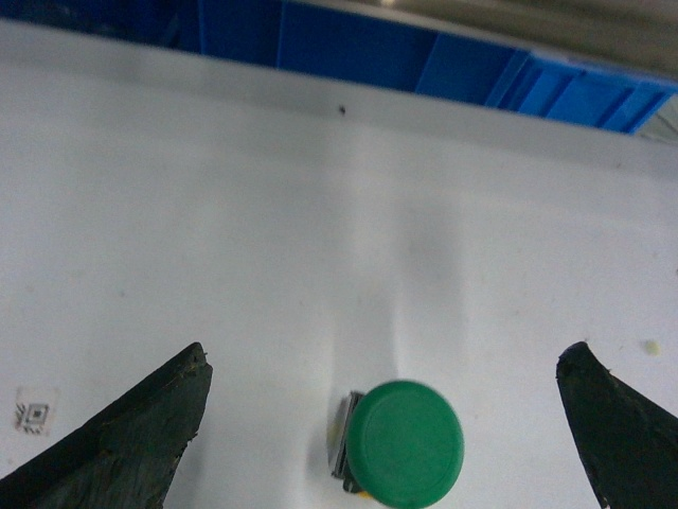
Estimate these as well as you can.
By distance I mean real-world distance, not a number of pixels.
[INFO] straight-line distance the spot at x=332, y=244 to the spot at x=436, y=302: 67 mm
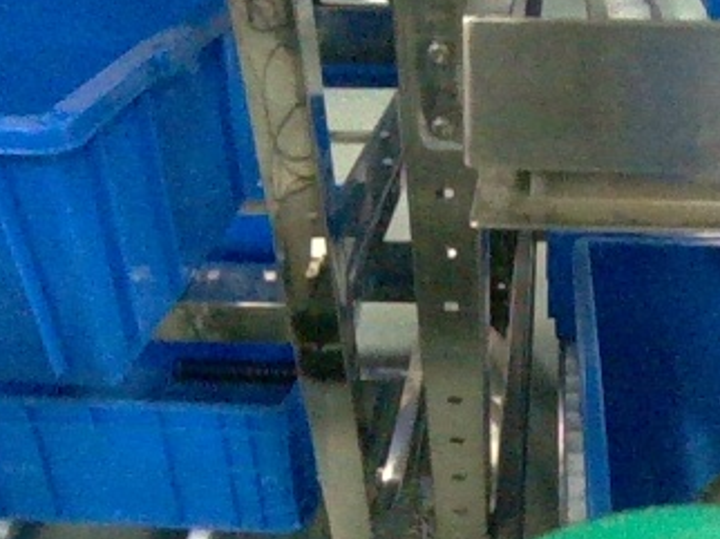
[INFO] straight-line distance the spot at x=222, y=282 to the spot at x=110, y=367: 131 mm
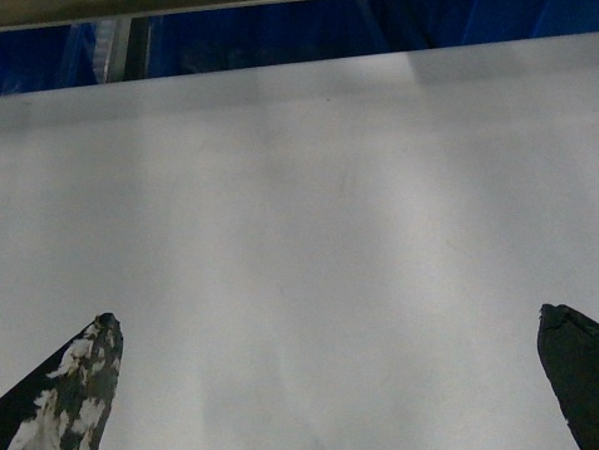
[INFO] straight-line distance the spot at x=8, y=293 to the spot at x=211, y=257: 105 mm
